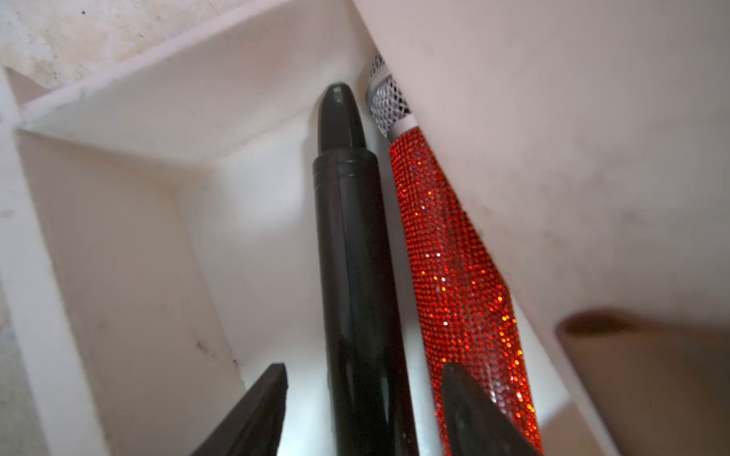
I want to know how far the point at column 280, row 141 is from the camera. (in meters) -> About 0.148 m from the camera.
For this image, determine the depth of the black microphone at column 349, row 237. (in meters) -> Looks like 0.110 m.
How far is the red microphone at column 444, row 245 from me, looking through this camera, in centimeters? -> Roughly 10.3 cm from the viewpoint.
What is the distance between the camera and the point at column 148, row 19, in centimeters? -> Approximately 16.4 cm.
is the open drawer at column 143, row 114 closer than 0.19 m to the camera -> Yes
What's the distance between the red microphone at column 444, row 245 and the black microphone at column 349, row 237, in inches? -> About 1.5 in apart.
